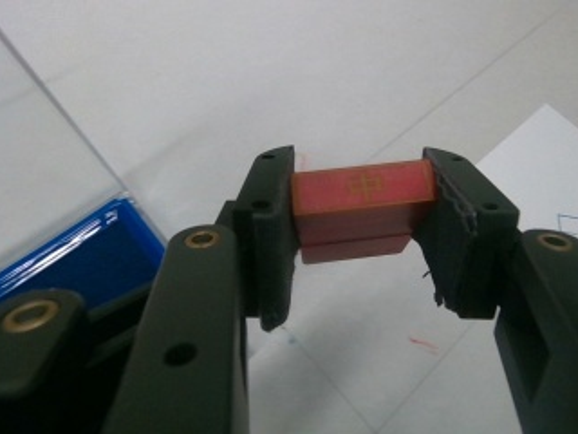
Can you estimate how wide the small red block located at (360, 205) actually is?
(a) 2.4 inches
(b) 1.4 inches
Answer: (b) 1.4 inches
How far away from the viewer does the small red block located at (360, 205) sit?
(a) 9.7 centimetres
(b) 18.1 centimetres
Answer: (a) 9.7 centimetres
